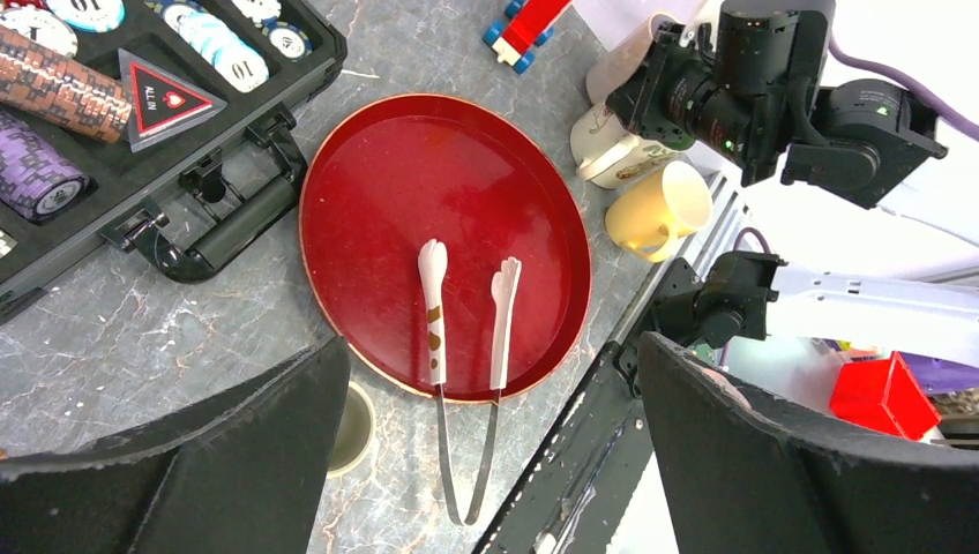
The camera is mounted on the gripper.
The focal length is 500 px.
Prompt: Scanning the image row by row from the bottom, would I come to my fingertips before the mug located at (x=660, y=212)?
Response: Yes

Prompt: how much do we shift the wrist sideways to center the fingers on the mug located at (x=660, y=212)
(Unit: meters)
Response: Right: 0.178 m

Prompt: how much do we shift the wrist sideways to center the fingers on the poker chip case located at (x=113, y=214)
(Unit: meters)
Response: Left: 0.234 m

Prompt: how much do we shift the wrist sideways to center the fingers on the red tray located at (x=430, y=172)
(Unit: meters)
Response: Left: 0.062 m

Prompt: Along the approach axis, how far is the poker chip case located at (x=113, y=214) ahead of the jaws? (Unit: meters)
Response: 0.146 m

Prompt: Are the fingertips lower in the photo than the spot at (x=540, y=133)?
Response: Yes

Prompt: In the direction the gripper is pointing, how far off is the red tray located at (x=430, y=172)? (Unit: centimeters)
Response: 31.5 cm

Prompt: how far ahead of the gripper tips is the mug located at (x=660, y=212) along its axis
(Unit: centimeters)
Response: 31.0 cm

